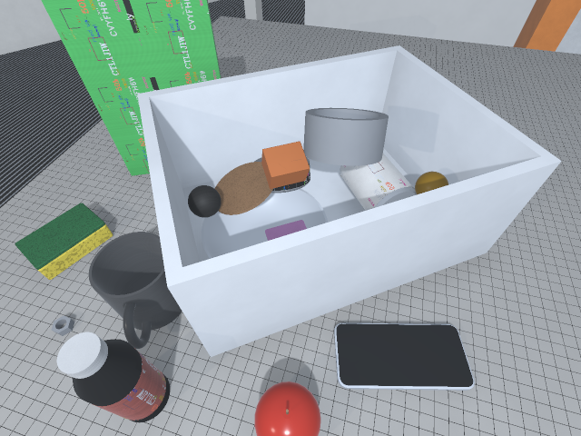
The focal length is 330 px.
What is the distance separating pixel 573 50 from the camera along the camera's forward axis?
1.895 m

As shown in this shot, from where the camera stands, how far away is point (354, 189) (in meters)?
0.495

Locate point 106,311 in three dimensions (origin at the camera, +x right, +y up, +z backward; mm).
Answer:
(-234, -118, -413)

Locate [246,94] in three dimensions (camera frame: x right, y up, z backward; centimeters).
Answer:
(-6.3, 17.7, -46.8)

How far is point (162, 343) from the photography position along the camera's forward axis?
1.269 ft

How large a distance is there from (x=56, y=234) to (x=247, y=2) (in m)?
1.865

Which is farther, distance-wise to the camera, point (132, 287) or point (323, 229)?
point (132, 287)

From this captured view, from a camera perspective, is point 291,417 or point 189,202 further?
point 189,202

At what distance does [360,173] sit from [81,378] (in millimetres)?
399

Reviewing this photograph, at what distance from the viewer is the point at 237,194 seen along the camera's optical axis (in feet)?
1.369

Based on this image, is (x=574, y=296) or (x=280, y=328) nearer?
(x=280, y=328)

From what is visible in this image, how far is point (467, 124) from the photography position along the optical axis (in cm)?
41.8

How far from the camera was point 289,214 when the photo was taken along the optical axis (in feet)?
1.636

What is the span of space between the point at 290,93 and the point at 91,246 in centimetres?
36.7

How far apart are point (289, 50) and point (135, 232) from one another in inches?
28.49

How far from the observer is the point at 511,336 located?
1.280 feet

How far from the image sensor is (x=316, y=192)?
54.2 cm
